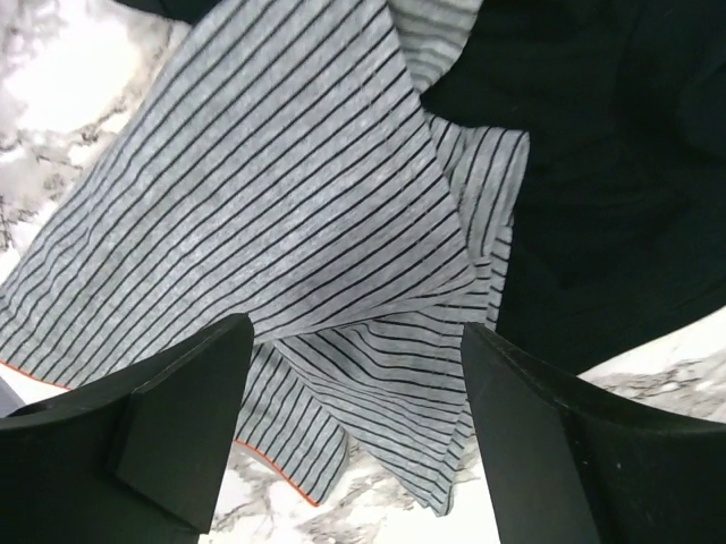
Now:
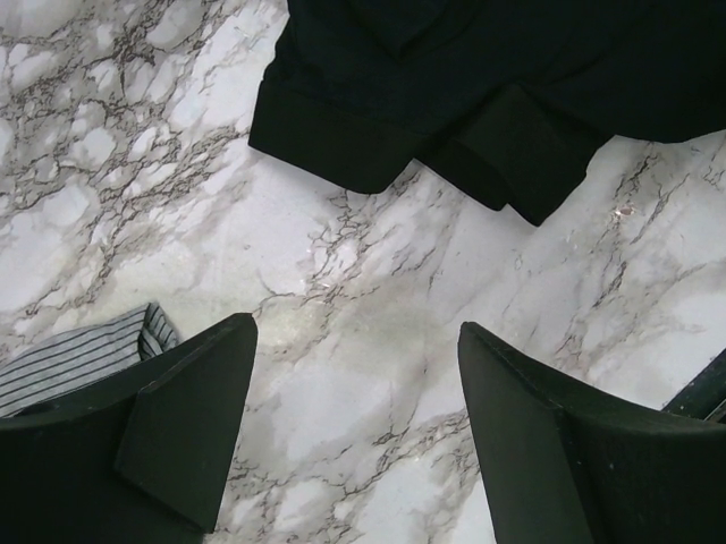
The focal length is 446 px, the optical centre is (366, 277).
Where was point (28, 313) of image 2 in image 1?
[86, 138]
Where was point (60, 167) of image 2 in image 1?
out of view
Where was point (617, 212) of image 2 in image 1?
out of view
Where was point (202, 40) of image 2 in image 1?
out of view
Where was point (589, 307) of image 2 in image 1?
out of view
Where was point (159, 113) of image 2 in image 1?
out of view
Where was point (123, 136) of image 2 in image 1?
out of view
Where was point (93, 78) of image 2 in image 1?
out of view
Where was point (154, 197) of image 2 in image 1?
out of view
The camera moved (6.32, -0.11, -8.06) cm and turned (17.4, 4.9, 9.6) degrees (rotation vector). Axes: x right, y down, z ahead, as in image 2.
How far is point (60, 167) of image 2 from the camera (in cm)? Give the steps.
In image 1: out of view, so can't triangulate
Estimated depth ≈ 28.5 cm
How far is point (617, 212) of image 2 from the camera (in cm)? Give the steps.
In image 1: out of view, so can't triangulate
Estimated depth ≈ 24.5 cm
